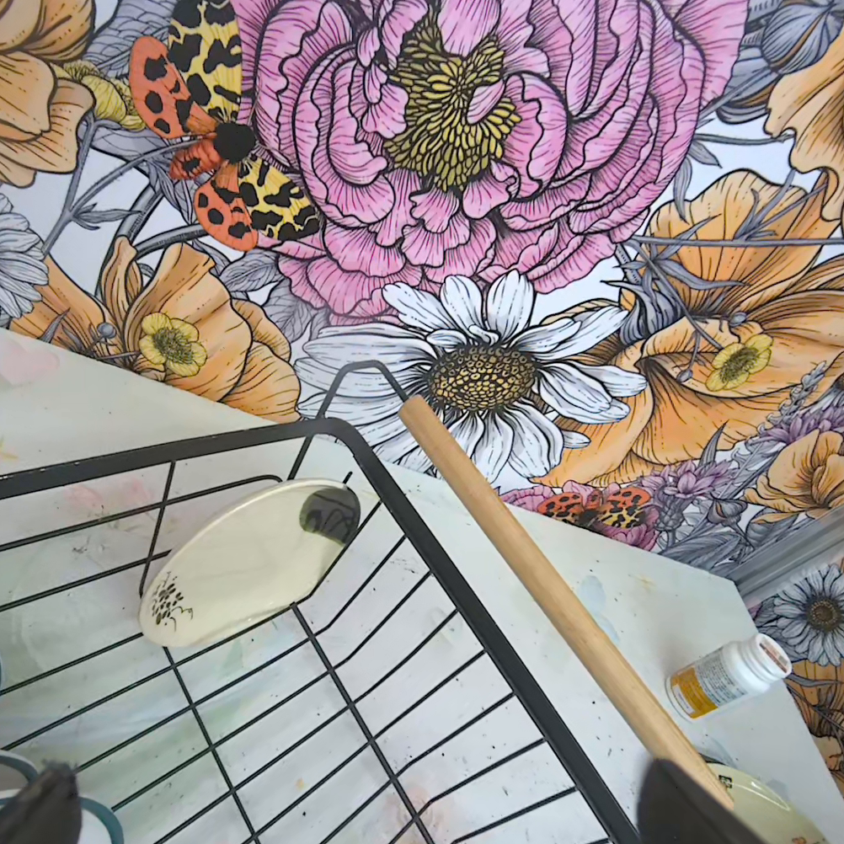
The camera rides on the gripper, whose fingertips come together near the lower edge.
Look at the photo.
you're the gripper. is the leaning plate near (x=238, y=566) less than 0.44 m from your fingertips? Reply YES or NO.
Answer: YES
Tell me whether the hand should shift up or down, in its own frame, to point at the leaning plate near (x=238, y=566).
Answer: down
